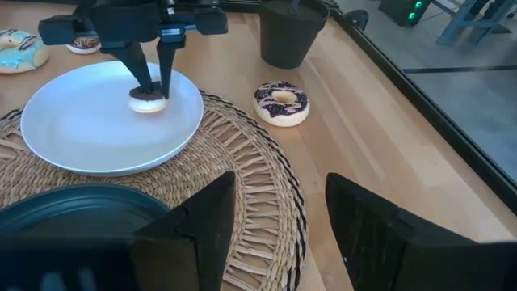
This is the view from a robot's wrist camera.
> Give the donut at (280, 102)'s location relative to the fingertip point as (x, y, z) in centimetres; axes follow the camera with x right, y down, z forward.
(2.1, -8.1, 26.4)
